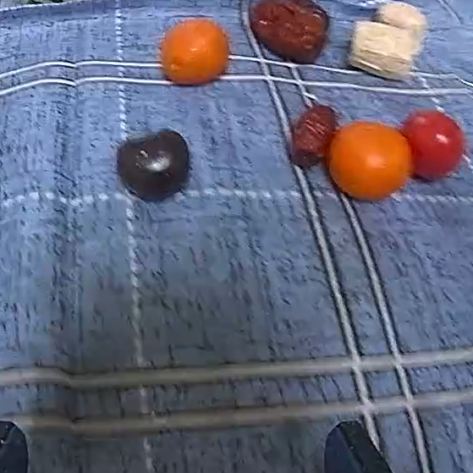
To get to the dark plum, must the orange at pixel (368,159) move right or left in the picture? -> Left.
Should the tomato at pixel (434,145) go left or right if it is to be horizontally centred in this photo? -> Left.
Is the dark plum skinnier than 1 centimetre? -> No.
